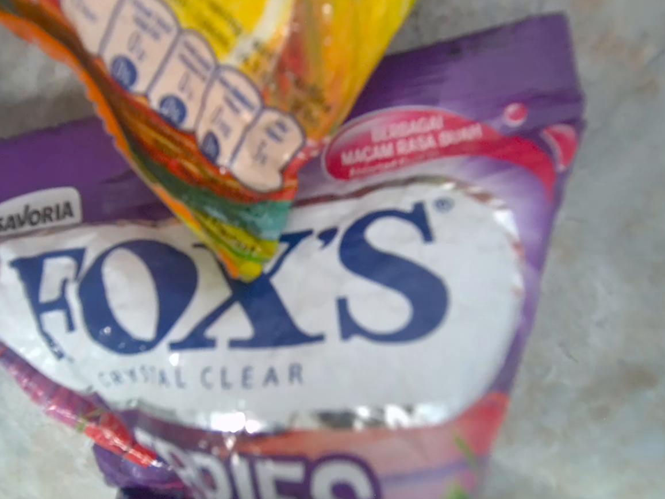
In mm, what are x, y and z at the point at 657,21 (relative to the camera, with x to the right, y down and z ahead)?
(60, -40, 83)

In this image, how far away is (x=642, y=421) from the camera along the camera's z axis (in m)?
0.104

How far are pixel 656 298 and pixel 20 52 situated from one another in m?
0.157

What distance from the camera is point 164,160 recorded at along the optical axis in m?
0.064

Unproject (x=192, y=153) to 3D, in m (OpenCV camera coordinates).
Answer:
(-0.024, -0.015, 0.063)

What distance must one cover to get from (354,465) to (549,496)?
0.290ft

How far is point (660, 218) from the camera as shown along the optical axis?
0.303 feet

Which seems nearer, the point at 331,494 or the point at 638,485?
the point at 331,494

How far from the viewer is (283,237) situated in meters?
0.065

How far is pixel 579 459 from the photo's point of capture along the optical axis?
0.108 m

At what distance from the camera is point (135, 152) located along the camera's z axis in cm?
6.3

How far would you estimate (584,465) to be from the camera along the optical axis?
10.8 cm

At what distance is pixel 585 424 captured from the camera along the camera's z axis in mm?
105

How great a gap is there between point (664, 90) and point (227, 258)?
0.090 m

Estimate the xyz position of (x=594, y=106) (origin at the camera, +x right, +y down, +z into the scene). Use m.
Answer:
(0.052, -0.027, 0.087)

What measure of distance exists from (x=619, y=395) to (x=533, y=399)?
19 mm

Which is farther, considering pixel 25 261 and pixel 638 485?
pixel 638 485

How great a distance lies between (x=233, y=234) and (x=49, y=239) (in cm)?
3.7

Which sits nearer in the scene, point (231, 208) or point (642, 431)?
point (231, 208)

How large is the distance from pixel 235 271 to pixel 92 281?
0.085ft

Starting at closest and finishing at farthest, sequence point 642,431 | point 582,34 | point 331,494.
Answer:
point 331,494
point 582,34
point 642,431

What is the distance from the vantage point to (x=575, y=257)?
3.74 inches

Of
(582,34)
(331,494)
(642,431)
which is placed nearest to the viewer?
(331,494)
